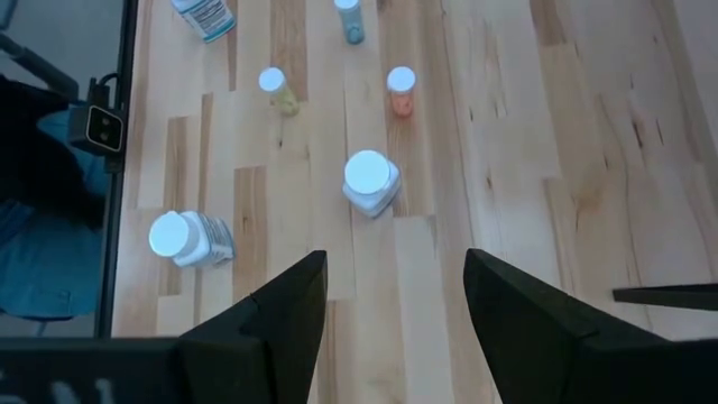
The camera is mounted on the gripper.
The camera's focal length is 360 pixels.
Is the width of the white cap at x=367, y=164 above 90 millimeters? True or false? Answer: False
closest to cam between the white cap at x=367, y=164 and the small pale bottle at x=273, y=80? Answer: Closer: the white cap
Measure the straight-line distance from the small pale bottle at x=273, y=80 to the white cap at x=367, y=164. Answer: It's about 14.3 centimeters.
